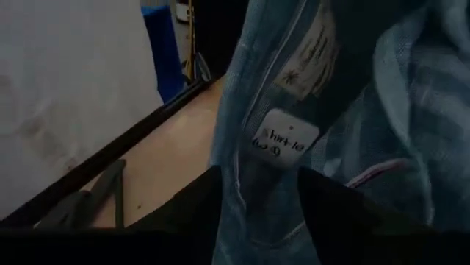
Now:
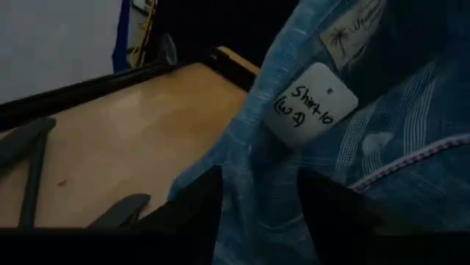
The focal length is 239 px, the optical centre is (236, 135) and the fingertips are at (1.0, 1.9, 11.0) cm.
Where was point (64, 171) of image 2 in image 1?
[141, 196]
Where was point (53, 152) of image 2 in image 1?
[131, 184]
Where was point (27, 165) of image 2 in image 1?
[114, 199]
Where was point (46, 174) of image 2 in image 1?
[127, 203]
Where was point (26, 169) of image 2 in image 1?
[114, 201]
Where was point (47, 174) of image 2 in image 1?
[128, 202]
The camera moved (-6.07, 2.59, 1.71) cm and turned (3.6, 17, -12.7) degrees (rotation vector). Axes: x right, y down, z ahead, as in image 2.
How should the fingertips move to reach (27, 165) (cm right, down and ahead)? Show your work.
Match in image 1: (114, 199)
Lens distortion: small
Corrected for the turn = (114, 199) rotated by (-3.6, -17, 12.7) degrees = (-16, 188)
Parallax in x = -16 - 27 = -43 px
Pixels from centre = -16 - 236 = -252 px
Depth = (focal length × move right - pixels from centre × move ahead) / parallax = (239 × (-6.07) - (-252) × 1.71) / (-43) = (-1450.73 - (-430.92)) / (-43) = -1019.81 / (-43) = 23.7 cm
Right of the camera ≈ -21.1 cm
Down from the camera ≈ 3.1 cm
From the fingertips = (right, down, depth) - fingertips = (-21.1, 3.1, 23.7) - (1.0, 1.9, 11.0) = (-22.1, 1.2, 12.7) cm
If I closed now, would that point be between the fingertips? no
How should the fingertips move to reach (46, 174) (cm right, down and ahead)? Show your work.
Match in image 1: (127, 203)
Lens distortion: small
Corrected for the turn = (127, 203) rotated by (-3.6, -17, 12.7) degrees = (2, 196)
Parallax in x = 2 - 46 = -44 px
Pixels from centre = 2 - 236 = -234 px
Depth = (focal length × move right - pixels from centre × move ahead) / parallax = (239 × (-6.07) - (-234) × 1.71) / (-44) = (-1450.73 - (-400.14)) / (-44) = -1050.59 / (-44) = 23.9 cm
Right of the camera ≈ -19.3 cm
Down from the camera ≈ 4.0 cm
From the fingertips = (right, down, depth) - fingertips = (-19.3, 4.0, 23.9) - (1.0, 1.9, 11.0) = (-20.3, 2.1, 12.9) cm
If I closed now, would that point be between the fingertips? no
